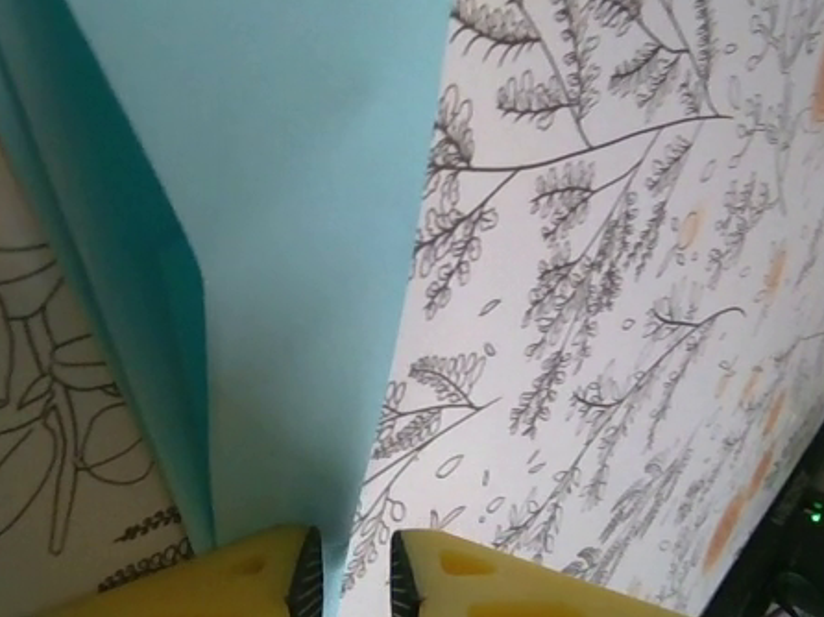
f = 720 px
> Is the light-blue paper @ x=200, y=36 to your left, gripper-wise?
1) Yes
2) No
1
